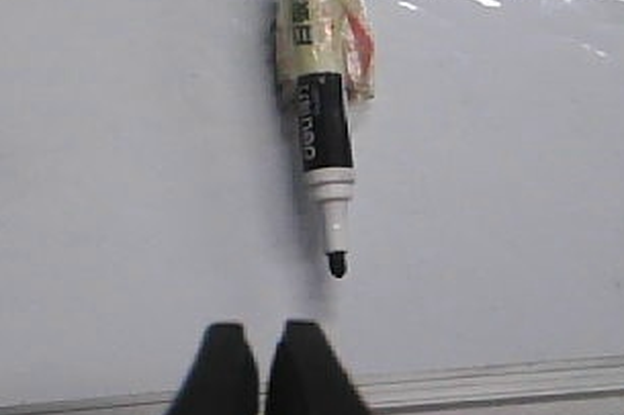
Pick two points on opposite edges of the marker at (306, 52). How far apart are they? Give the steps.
Actual size ≈ 1.9 cm
Endpoints: (279, 52), (344, 52)
Size in pixels = 344 - 279 = 65 px
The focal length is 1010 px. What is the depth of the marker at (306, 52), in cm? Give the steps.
Distance from the camera = focal length · actual size / size in pixels = 1010 · 1.9 / 65 = 29.5 cm
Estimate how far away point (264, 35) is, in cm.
31.5
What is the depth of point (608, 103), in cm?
31.1
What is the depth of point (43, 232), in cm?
29.4
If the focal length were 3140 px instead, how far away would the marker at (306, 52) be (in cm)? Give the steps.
Distance from the camera = focal length · actual size / size in pixels = 3140 · 1.9 / 65 = 91.8 cm
